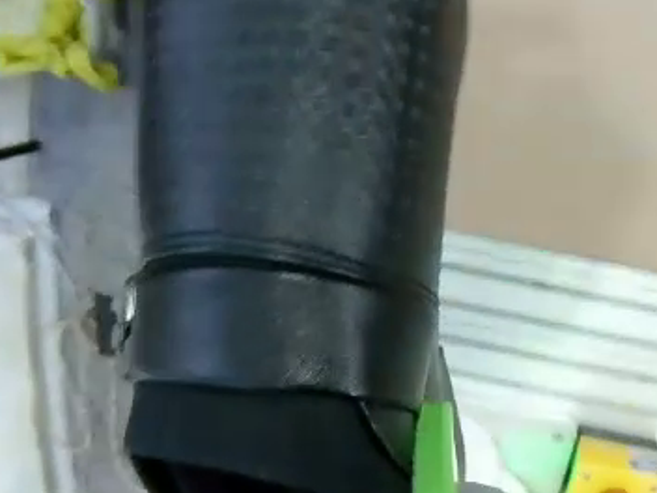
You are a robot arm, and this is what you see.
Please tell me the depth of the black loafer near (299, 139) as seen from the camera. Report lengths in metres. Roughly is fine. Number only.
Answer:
0.12
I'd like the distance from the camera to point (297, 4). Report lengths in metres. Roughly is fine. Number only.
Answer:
0.13
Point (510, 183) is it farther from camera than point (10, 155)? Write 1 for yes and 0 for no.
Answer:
0
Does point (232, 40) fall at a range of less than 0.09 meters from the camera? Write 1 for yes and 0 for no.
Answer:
0
